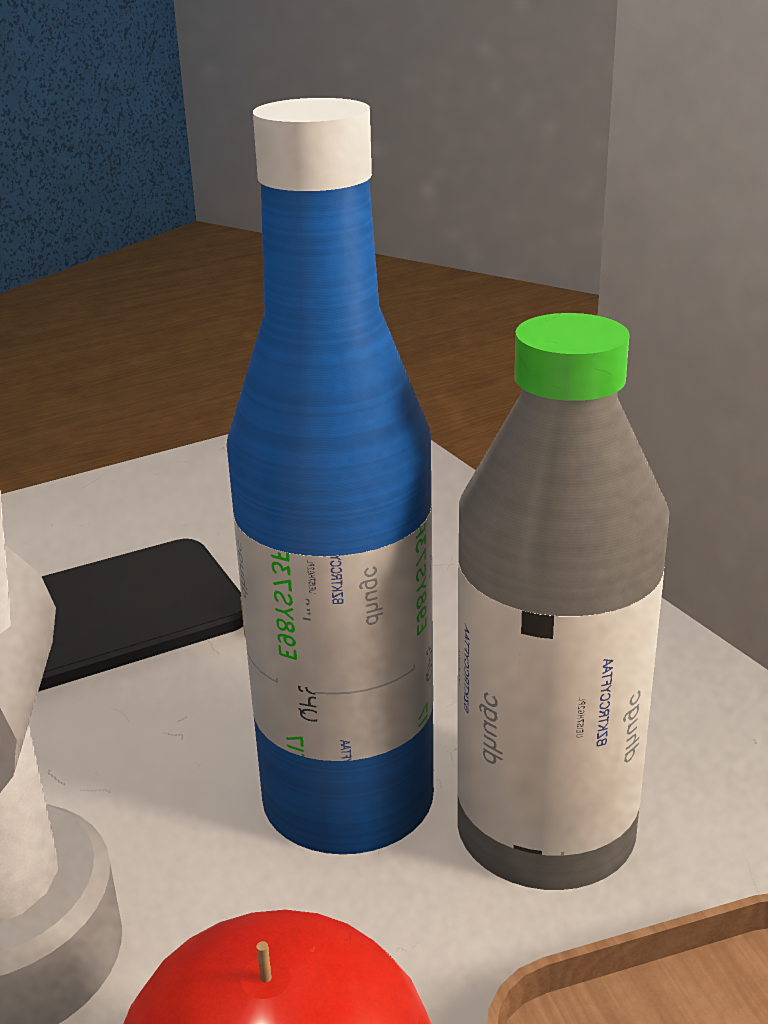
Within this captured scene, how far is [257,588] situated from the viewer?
0.359 meters

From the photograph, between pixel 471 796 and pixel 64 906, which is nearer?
pixel 64 906

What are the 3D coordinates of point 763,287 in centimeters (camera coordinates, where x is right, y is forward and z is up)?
(20.9, 66.9, 12.4)

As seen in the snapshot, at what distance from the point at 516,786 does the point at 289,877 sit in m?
0.082

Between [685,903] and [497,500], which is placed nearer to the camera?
[497,500]

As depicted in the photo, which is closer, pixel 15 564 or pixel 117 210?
pixel 15 564

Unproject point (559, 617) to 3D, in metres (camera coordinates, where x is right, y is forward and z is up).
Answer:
(0.048, 0.332, -0.029)

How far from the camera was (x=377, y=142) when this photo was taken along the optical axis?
3.524 metres

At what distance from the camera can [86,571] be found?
541mm

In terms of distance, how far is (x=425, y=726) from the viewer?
1.295 ft

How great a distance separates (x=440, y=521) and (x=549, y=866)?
23.6 cm

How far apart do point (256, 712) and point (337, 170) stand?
0.176 m

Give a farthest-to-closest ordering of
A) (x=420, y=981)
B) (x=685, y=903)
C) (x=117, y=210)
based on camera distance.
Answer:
(x=117, y=210) → (x=685, y=903) → (x=420, y=981)

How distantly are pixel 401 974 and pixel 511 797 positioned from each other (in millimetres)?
91

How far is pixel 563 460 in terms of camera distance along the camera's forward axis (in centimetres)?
32.2

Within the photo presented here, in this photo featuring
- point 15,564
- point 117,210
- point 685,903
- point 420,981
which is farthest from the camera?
point 117,210

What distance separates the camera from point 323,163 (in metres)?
0.304

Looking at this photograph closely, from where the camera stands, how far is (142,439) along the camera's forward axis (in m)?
2.610

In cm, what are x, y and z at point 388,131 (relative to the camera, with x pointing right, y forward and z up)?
(1.3, 348.7, 109.3)

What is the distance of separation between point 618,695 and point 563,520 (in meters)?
0.061

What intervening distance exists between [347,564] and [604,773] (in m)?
0.101

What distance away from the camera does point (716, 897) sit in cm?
37.9

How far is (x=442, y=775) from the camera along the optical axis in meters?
0.431
